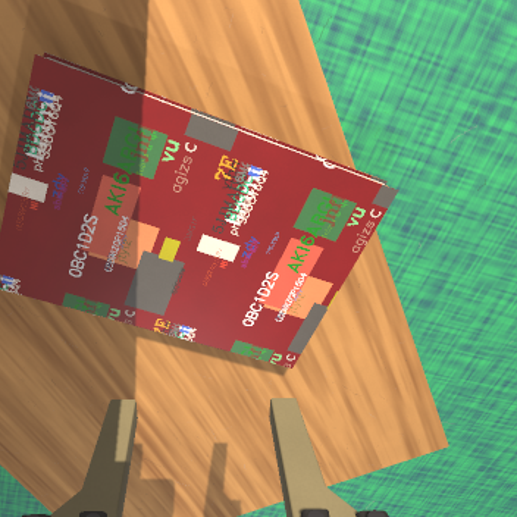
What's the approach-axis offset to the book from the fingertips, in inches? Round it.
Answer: 4 inches.
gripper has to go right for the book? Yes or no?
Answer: No.
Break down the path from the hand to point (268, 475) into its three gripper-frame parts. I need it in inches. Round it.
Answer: Right: 2 inches, down: 7 inches and forward: 4 inches.
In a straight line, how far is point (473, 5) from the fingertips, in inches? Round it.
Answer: 8 inches.
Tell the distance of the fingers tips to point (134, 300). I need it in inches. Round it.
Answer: 4 inches.
